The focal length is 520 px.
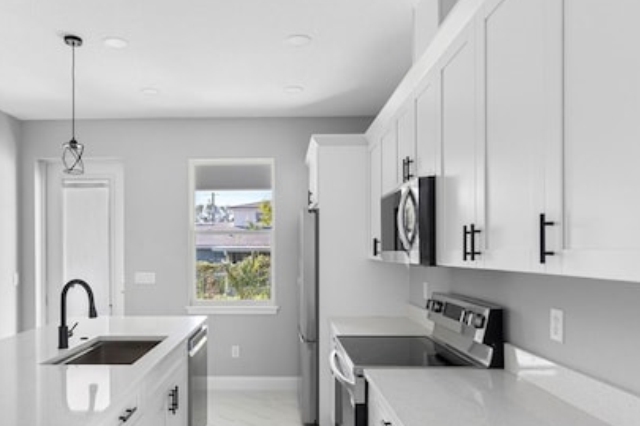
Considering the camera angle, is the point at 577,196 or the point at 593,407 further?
the point at 593,407

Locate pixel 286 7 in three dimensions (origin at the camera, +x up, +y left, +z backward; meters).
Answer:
(1.11, 0.19, -2.84)

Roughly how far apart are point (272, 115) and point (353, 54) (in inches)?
65.1

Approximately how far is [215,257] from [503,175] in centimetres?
392

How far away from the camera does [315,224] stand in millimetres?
4011

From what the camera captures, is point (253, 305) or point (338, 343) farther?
point (253, 305)

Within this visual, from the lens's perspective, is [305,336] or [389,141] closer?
[389,141]

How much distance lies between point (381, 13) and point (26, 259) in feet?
13.7

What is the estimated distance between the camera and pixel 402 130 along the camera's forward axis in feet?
9.54

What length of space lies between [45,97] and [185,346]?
2729 millimetres

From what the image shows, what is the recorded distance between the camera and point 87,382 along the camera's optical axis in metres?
1.85

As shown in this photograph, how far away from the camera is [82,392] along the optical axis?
1729 millimetres

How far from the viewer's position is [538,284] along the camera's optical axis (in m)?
2.02

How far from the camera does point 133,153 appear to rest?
5.07m

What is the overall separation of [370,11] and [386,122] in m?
0.65

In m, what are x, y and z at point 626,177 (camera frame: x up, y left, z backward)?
(0.07, -0.59, -1.07)

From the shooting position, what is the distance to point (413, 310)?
12.3 feet

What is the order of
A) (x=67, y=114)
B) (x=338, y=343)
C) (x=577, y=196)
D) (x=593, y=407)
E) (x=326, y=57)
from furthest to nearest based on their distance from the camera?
(x=67, y=114), (x=326, y=57), (x=338, y=343), (x=593, y=407), (x=577, y=196)

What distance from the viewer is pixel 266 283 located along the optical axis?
513 centimetres

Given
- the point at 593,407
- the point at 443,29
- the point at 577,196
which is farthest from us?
the point at 443,29

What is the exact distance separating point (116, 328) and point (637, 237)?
9.47 ft

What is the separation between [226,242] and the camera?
5.13m

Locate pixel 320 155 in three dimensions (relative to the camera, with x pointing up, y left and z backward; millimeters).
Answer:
(435, 13, -4004)
